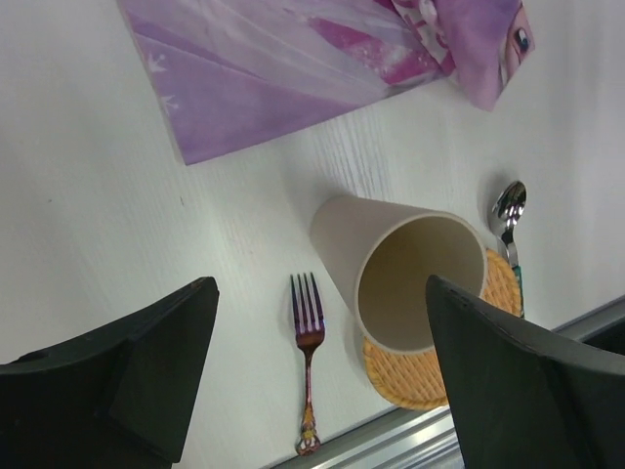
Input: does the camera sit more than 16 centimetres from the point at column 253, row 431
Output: Yes
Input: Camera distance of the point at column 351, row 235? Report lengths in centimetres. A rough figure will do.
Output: 23 centimetres
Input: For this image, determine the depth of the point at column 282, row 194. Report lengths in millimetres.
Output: 306 millimetres
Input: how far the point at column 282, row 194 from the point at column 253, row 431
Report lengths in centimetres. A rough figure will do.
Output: 23 centimetres
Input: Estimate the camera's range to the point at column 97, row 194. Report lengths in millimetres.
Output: 266 millimetres
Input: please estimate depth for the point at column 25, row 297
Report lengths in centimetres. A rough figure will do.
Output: 27 centimetres
